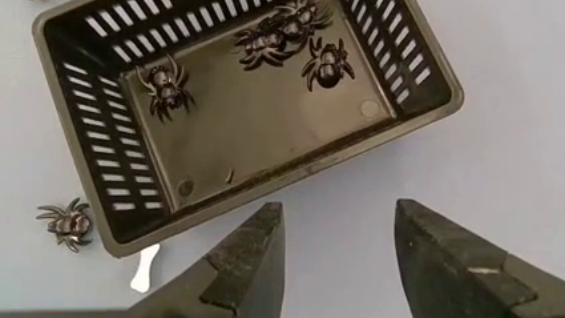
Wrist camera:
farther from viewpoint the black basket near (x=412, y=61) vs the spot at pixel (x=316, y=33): The spot at pixel (x=316, y=33).
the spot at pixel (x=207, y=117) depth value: 23 cm.
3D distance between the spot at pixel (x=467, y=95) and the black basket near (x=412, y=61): 5 cm.
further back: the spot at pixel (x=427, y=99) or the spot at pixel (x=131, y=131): The spot at pixel (x=131, y=131).
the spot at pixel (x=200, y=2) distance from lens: 21 cm.
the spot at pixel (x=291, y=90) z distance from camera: 23 cm.
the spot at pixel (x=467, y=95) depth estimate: 22 cm.
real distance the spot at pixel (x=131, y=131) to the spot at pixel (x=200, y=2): 7 cm.
